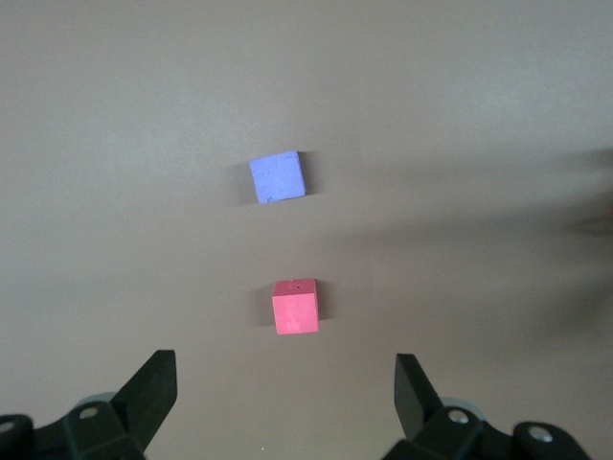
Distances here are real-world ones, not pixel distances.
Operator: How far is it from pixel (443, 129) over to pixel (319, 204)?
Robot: Estimated: 20.6 centimeters.
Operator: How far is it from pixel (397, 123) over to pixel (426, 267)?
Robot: Estimated: 22.0 centimeters.
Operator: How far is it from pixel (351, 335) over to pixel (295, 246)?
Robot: Estimated: 17.1 centimeters.
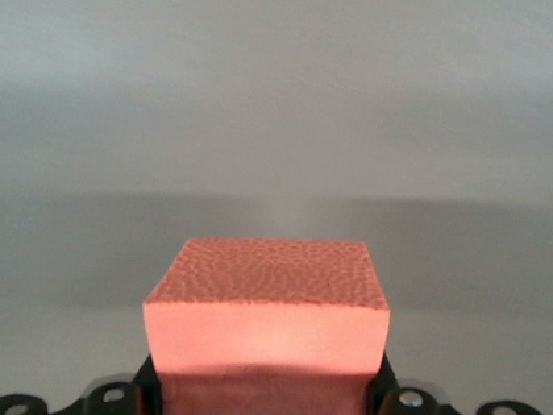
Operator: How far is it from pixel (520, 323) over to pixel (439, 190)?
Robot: Estimated: 9.5 centimeters.
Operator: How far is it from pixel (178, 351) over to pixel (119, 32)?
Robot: Estimated: 20.9 centimeters.
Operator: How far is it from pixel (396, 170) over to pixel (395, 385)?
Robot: Estimated: 17.2 centimeters.
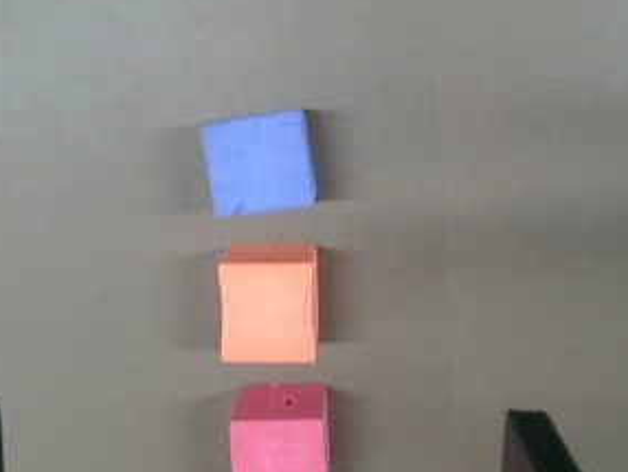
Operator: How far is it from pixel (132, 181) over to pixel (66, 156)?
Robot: Estimated: 4.9 centimeters.
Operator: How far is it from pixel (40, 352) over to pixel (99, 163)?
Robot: Estimated: 14.3 centimeters.
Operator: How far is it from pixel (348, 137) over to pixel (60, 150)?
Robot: Estimated: 20.0 centimeters.
